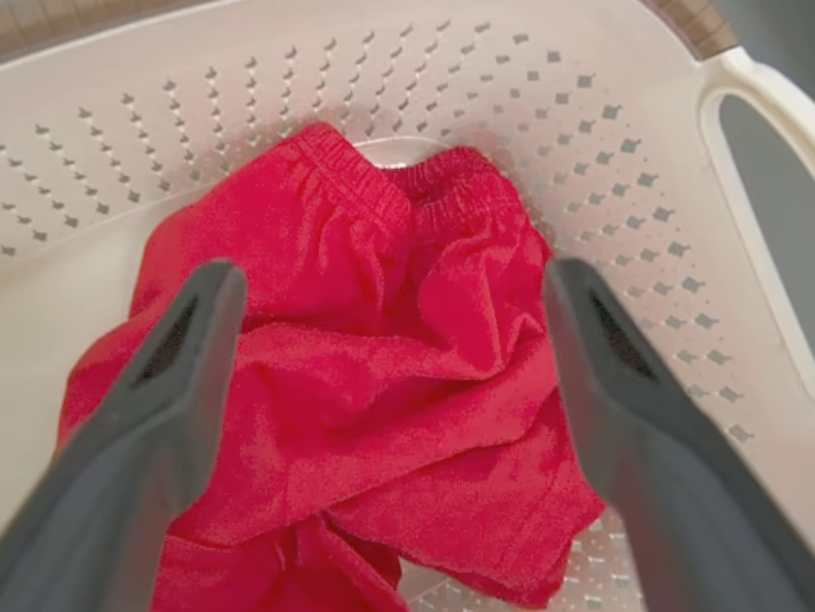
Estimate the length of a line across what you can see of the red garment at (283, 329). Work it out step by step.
Physical size ~ 14.6 cm
Edges: (203, 199), (429, 567)
Size in pixels = sqrt((429 - 203)**2 + (567 - 199)**2) = 432 px
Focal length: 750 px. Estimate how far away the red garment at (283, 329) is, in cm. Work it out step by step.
Distance from the camera = focal length * physical size / size in pixels = 750 * 14.6 / 432 = 25.3 cm
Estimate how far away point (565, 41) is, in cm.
23.2
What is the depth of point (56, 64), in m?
0.196
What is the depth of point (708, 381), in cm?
23.6
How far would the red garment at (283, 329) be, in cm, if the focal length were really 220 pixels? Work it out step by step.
Distance from the camera = focal length * physical size / size in pixels = 220 * 14.6 / 432 = 7.4 cm
